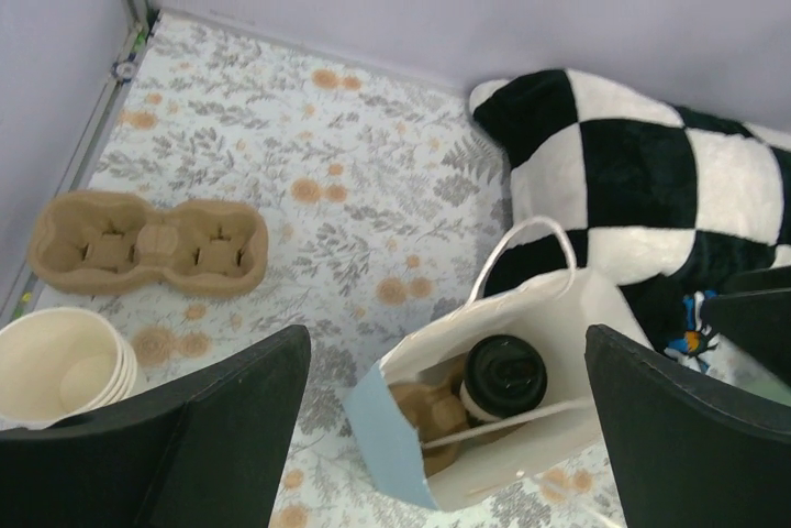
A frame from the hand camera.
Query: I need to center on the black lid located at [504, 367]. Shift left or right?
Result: right
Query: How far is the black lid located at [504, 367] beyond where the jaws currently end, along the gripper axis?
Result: around 15.3 centimetres
